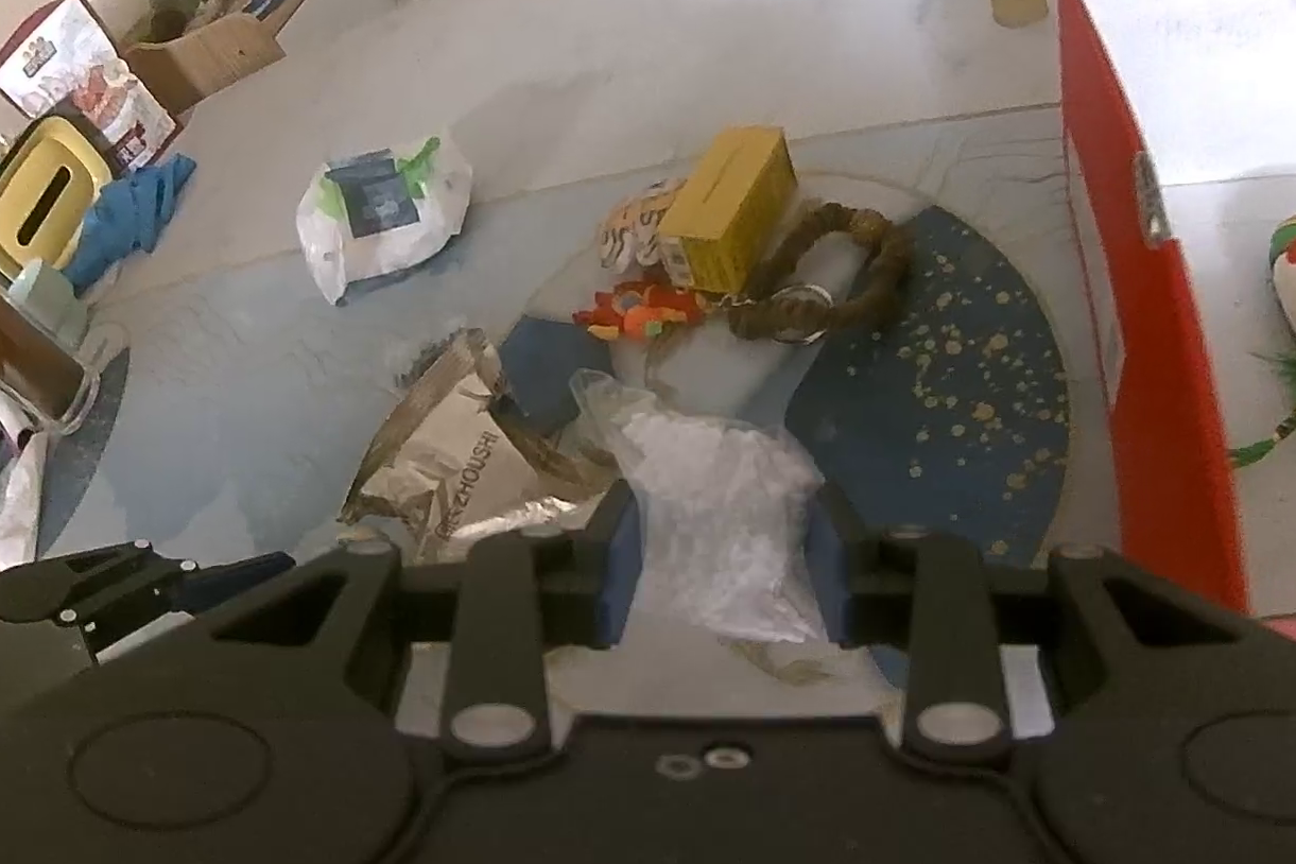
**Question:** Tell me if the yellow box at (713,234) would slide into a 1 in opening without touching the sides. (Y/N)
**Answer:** N

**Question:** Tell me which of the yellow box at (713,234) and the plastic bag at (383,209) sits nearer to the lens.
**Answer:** The yellow box

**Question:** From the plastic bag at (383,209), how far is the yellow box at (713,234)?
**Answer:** 214 mm

